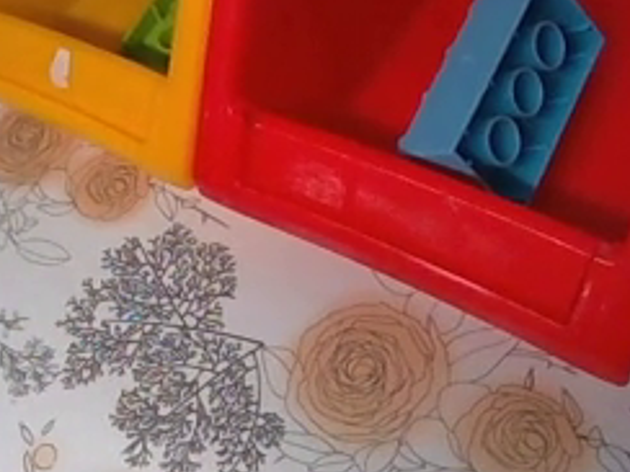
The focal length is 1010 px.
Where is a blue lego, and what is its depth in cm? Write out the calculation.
Pixel: (499, 107)
Edge pixels: (451, 47), (571, 107)
Span in pixels = sqrt((571 - 451)^2 + (107 - 47)^2) = 134 px
Physical span ≈ 3.6 cm
Depth = focal length * physical span / span in pixels = 1010 * 3.6 / 134 = 27.1 cm
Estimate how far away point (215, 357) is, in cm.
27.8
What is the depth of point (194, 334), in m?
0.284
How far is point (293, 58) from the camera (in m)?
0.272
